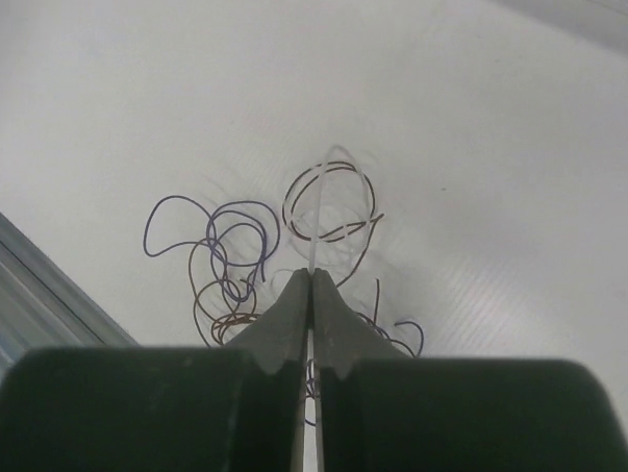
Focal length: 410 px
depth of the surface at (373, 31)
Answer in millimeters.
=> 334 millimeters
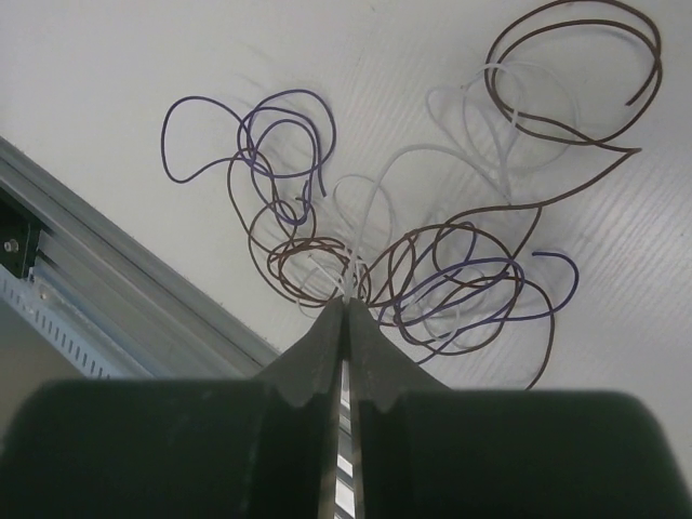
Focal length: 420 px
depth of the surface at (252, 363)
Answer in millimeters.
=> 322 millimeters
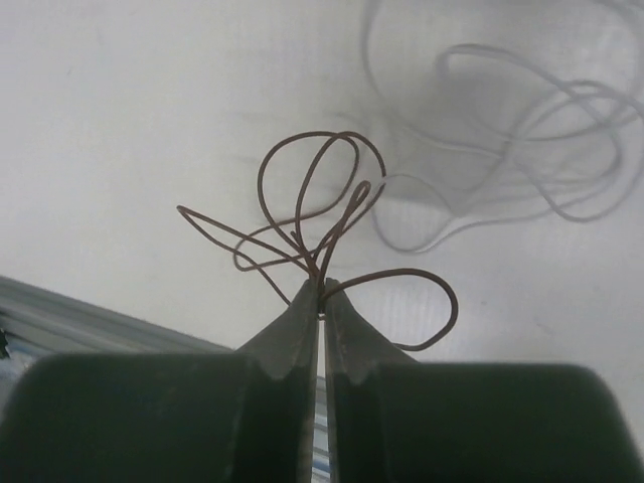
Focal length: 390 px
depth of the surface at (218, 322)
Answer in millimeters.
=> 280 millimeters
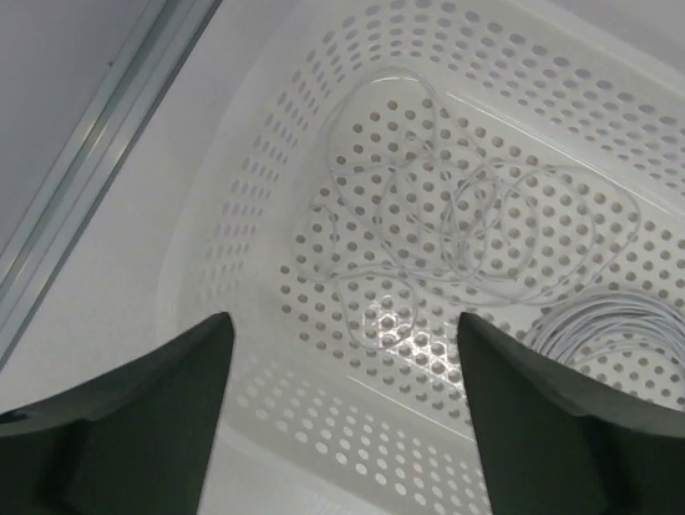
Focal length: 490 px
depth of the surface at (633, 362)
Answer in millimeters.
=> 304 millimeters
